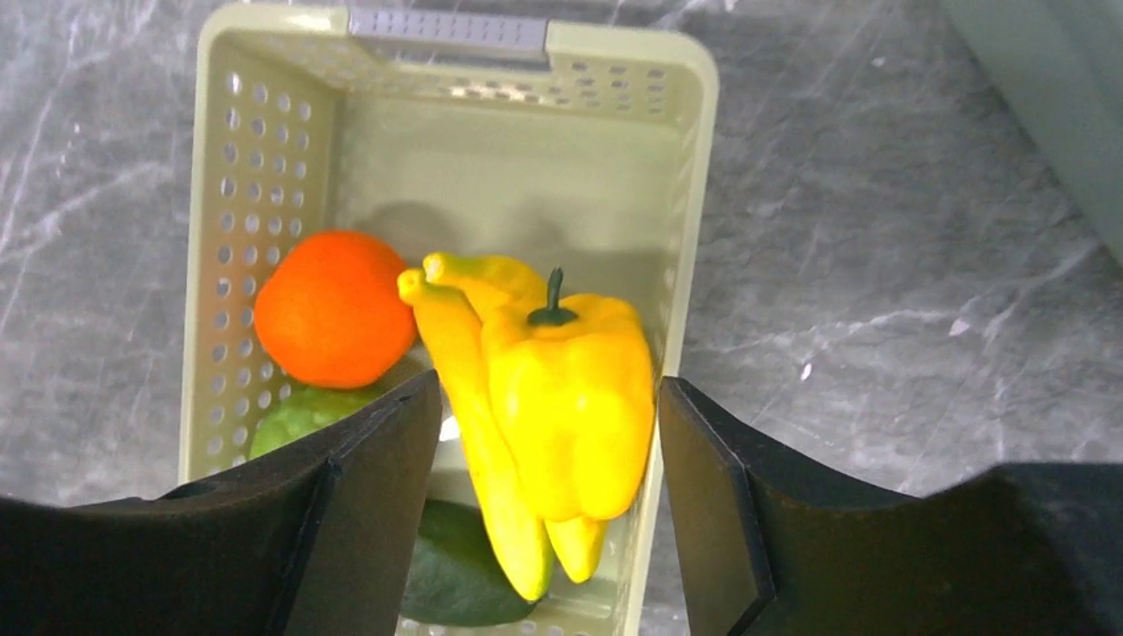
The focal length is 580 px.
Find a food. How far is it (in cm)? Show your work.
Position in the image: (333, 318)
Opposite edges: (283, 368), (396, 254)
Size in the image = √((396 − 283)² + (368 − 254)²) = 161 px
Actual size ≈ 7.4 cm
Depth = focal length × actual size / size in the image = 580 × 7.4 / 161 = 26.7 cm
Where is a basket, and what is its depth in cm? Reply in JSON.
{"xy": [461, 133], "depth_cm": 30.5}
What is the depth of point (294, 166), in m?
0.299
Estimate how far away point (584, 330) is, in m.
0.212
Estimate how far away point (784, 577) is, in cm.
6.4
